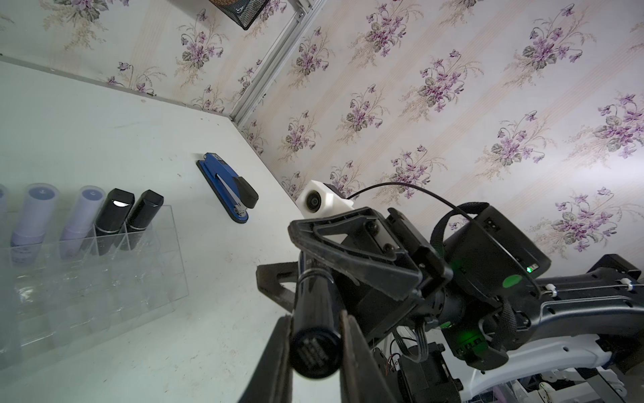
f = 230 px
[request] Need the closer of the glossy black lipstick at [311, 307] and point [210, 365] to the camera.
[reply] the glossy black lipstick at [311, 307]
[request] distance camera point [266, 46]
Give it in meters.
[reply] approx. 0.693 m
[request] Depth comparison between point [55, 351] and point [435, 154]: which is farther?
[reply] point [435, 154]
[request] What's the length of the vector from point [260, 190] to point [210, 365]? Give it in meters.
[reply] approx. 0.381 m
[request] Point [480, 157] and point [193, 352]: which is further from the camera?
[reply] point [480, 157]
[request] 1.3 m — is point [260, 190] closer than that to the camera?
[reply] yes
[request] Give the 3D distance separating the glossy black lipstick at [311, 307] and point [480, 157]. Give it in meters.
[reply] approx. 0.676 m
